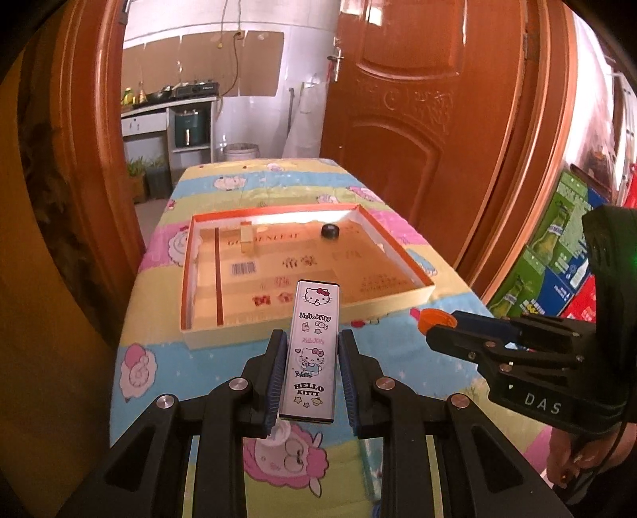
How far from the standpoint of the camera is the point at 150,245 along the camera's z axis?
1.107ft

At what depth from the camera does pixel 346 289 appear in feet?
0.978

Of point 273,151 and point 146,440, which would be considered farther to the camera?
point 273,151

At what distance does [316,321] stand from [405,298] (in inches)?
7.39

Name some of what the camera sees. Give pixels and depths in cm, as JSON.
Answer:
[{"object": "Hello Kitty box", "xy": [314, 347], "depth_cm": 11.8}, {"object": "cartoon-print tablecloth", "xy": [167, 359], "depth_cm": 20.3}]

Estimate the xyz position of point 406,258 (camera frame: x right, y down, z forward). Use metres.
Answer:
(0.135, -0.021, 0.341)

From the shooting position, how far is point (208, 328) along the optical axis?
203mm

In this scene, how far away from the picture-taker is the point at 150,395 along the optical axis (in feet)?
0.555

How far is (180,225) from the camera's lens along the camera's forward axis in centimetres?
38.6

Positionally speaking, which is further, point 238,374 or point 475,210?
point 475,210

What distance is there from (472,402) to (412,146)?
0.841 meters

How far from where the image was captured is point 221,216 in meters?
0.370

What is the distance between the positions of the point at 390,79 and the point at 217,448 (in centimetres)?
99.5

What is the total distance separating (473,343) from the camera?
0.121 metres

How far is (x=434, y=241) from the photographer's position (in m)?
0.751

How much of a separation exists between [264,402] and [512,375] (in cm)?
10.8

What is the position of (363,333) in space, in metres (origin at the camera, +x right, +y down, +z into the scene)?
(0.054, 0.067, 0.261)
